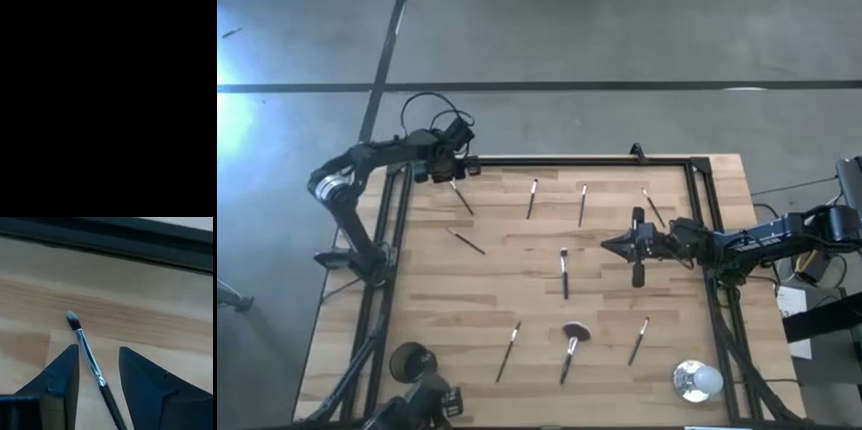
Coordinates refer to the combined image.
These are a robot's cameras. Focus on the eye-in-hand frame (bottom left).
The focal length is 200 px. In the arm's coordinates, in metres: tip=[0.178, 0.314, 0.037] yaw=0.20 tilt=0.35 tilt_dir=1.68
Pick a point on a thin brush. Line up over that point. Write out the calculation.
Thin brush: at (94, 369)
Where the gripper would land: (97, 349)
Offset right in the picture: about -0.002 m
Offset up in the picture: about -0.013 m
Picture right, in the arm's axes = (cos(yaw), sin(yaw)) = (cos(0.20), sin(0.20)) = (0.980, 0.199)
Picture up, in the arm's axes = (-sin(yaw), cos(yaw)) = (-0.199, 0.980)
Move = offset right * picture right + offset up * picture up = -0.002 * (0.980, 0.199) + (-0.013) * (-0.199, 0.980) = (0.001, -0.013) m
Goal = tip + move = (0.178, 0.314) + (0.001, -0.013) = (0.179, 0.301) m
Length of the move = sqrt(0.001^2 + (-0.013)^2) = 0.013 m
Already lined up (within 0.02 m)? 0.013 < 0.02, so yes
